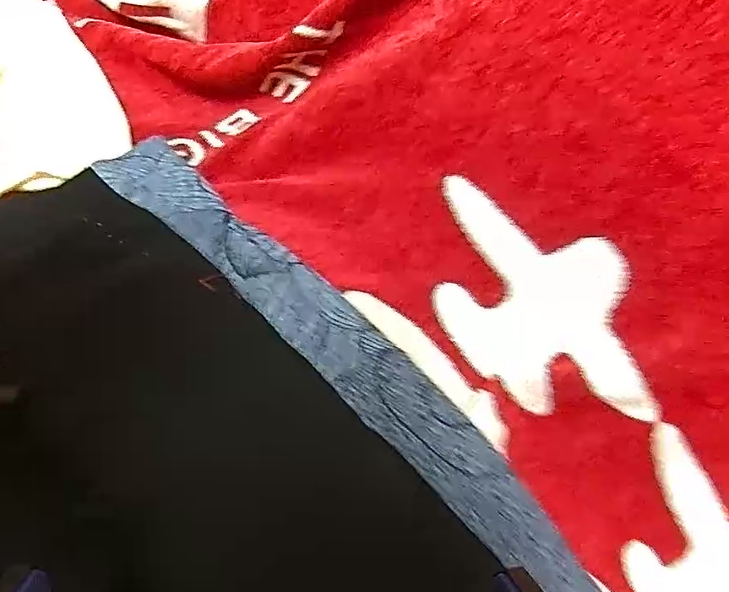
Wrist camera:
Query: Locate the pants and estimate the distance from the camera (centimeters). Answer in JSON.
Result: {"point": [179, 450], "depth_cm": 17}
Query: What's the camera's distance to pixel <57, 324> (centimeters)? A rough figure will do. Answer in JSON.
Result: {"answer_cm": 19}
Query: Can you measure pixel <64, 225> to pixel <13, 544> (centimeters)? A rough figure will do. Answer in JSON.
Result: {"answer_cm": 16}
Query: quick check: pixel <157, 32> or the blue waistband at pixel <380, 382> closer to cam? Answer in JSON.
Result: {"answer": "blue waistband at pixel <380, 382>"}
